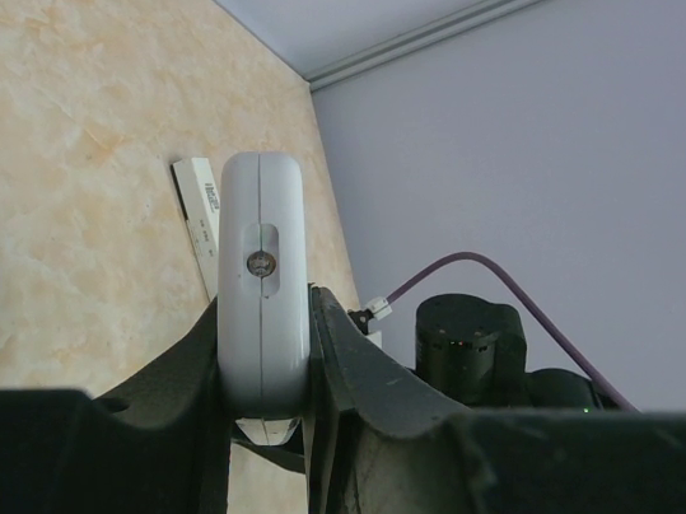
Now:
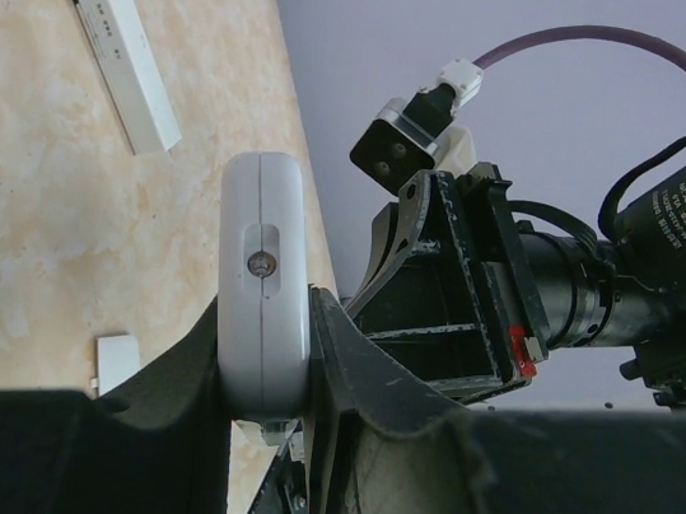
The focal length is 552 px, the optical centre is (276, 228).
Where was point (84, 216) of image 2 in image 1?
hidden
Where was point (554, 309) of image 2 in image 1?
hidden
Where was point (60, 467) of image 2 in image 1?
on the gripper
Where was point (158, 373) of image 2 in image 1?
on the gripper
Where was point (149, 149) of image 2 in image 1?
hidden
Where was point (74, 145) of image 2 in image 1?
[174, 313]
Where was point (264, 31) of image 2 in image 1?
[328, 245]
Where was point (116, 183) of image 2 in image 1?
hidden
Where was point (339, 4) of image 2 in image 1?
[393, 225]
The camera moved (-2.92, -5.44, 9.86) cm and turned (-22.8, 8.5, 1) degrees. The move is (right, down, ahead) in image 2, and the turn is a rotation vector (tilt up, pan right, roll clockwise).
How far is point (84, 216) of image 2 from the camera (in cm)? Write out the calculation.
Same point in image 1: hidden, so can't triangulate
Depth by eye ≈ 31.6 cm
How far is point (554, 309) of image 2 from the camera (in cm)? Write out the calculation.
Same point in image 1: hidden, so can't triangulate
Depth by eye ≈ 24.3 cm
